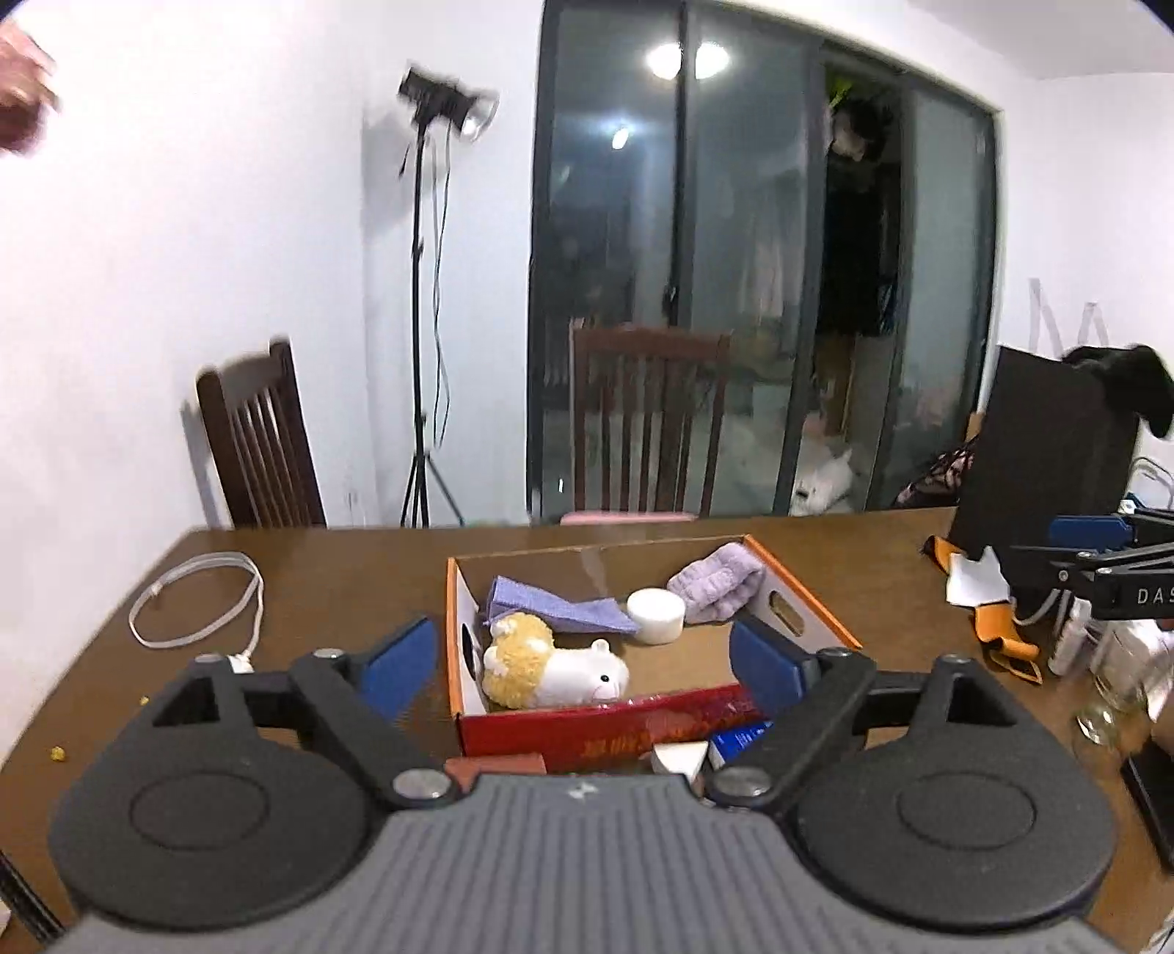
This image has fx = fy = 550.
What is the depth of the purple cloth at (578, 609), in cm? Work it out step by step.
True size ≈ 14.0 cm
Edges: (488, 599), (628, 616)
Size in pixels = √((628 - 488)² + (616 - 599)²) = 141 px
Distance from the camera = focal length × true size / size in pixels = 550 × 14.0 / 141 = 54.6 cm
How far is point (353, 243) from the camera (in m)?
1.59
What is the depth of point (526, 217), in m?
1.80
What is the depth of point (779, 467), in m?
2.43
